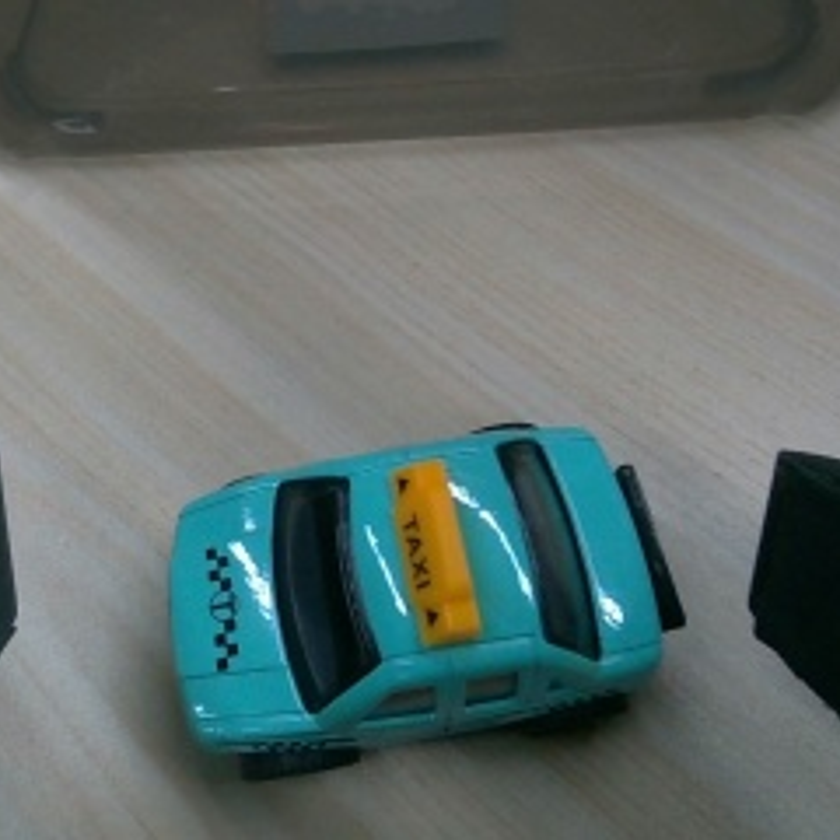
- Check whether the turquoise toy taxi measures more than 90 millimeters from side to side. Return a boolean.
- false
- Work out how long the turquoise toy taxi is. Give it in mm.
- about 66 millimeters
